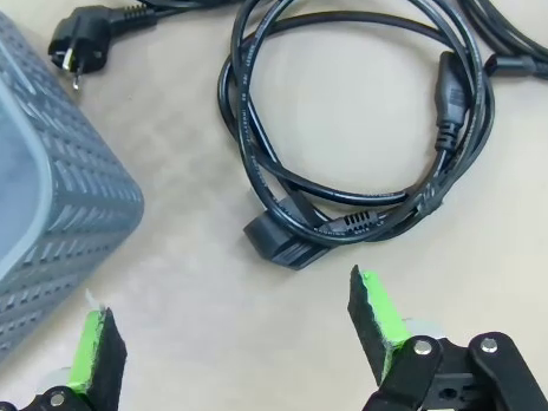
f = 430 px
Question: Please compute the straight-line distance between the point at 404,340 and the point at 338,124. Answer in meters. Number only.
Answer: 0.161

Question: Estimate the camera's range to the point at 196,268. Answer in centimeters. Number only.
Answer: 24.3

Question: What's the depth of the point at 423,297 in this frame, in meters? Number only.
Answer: 0.241

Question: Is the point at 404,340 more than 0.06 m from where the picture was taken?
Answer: Yes

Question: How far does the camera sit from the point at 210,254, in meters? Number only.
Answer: 0.243

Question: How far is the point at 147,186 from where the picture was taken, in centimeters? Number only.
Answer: 24.4

